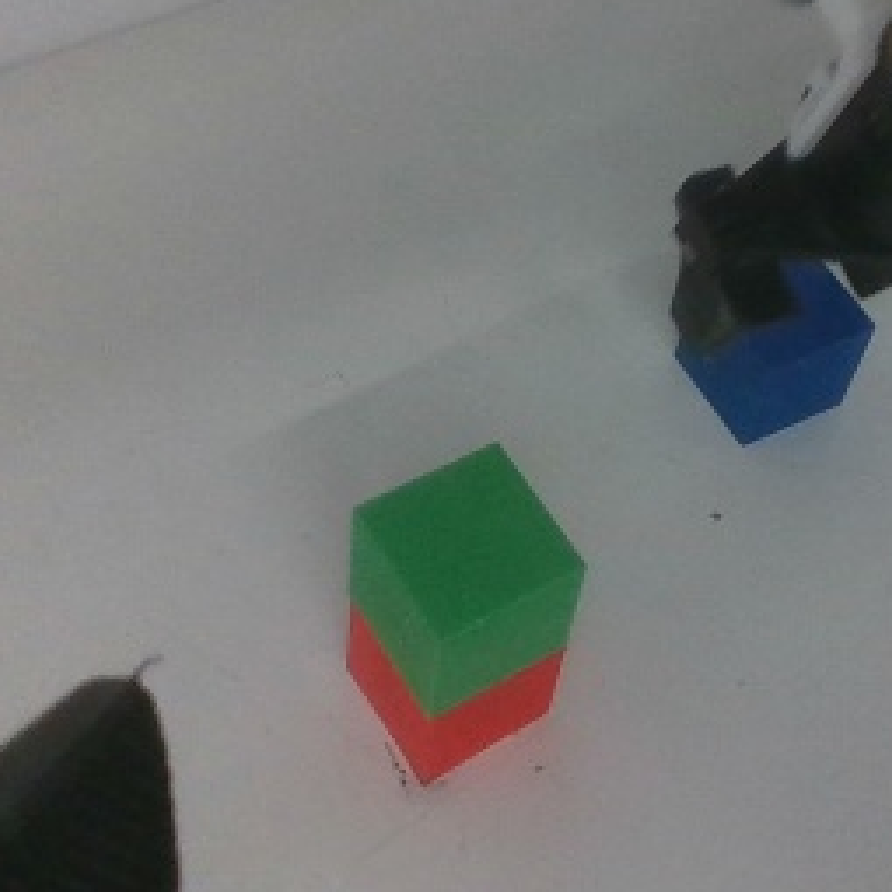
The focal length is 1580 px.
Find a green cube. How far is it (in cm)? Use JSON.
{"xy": [466, 561], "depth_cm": 45.3}
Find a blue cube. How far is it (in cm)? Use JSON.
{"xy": [778, 376], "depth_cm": 58.6}
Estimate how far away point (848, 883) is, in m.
0.52
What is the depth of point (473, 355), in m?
0.62
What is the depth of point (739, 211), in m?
0.54
